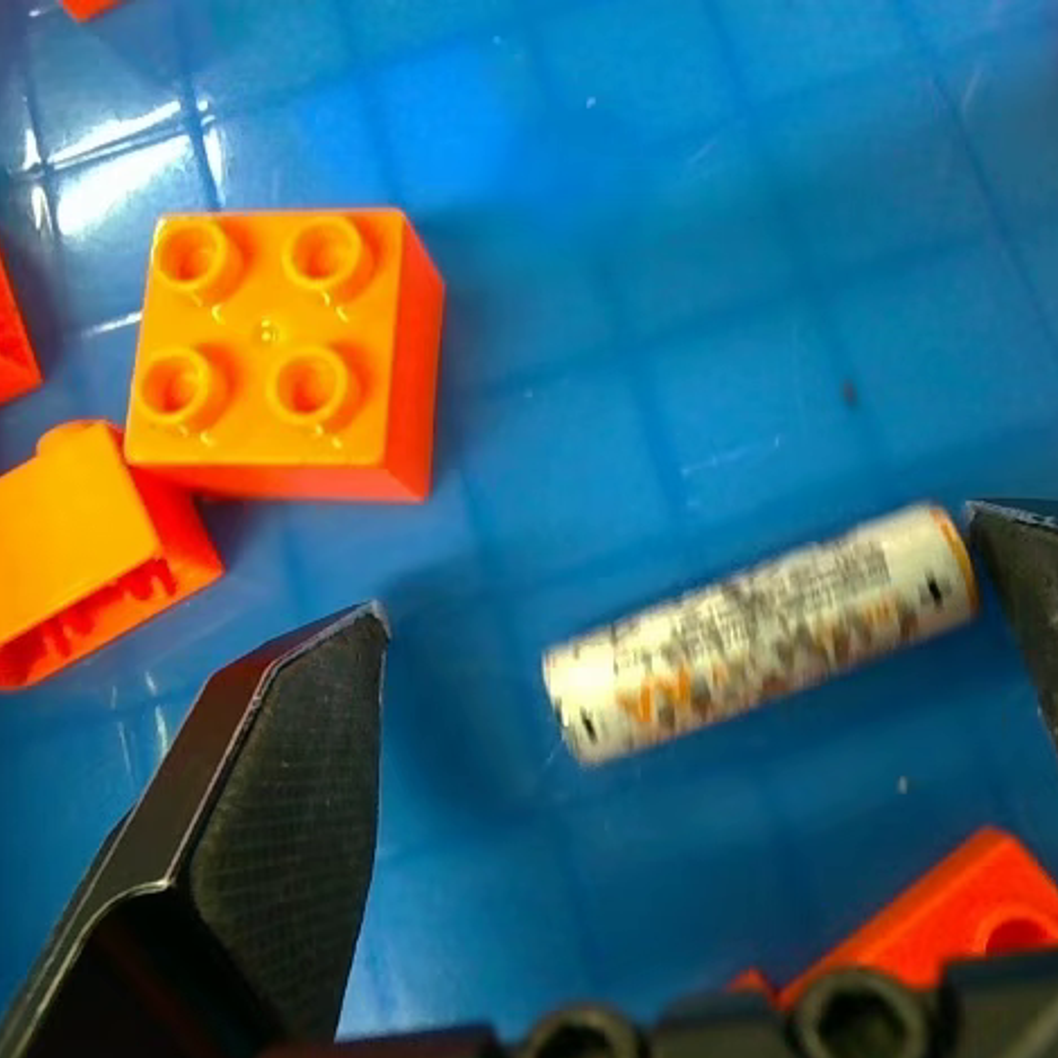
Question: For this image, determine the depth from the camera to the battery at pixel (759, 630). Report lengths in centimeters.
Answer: 9.5 centimeters

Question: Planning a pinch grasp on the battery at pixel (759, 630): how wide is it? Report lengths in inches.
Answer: 0.6 inches

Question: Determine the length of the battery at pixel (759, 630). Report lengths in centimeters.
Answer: 4.8 centimeters

